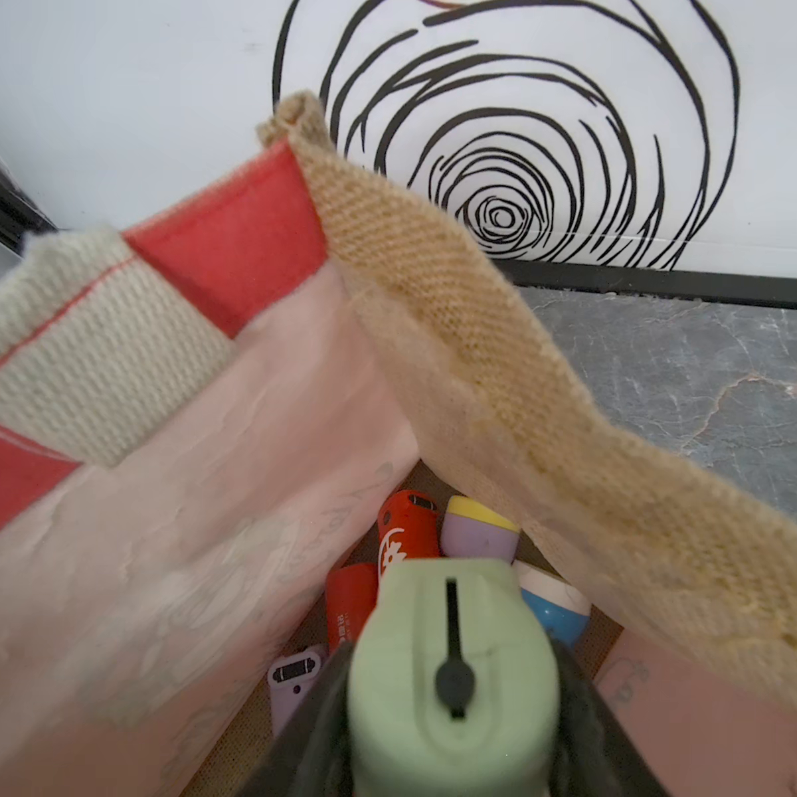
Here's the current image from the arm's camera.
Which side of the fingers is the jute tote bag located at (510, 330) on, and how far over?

I'd say 0.4 inches right.

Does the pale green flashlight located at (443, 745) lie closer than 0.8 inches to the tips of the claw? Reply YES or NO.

NO

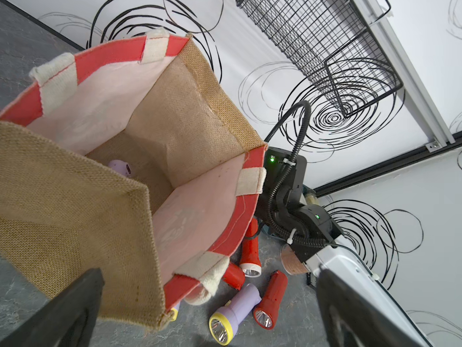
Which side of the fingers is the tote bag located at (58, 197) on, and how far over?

I'd say 5.0 inches left.

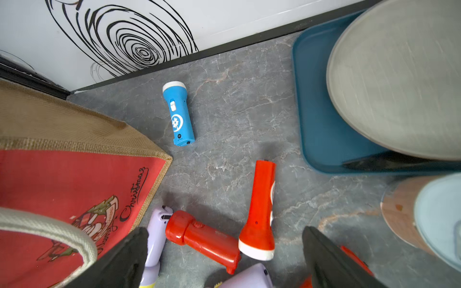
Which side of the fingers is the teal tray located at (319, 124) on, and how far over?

I'd say 5.3 inches right.

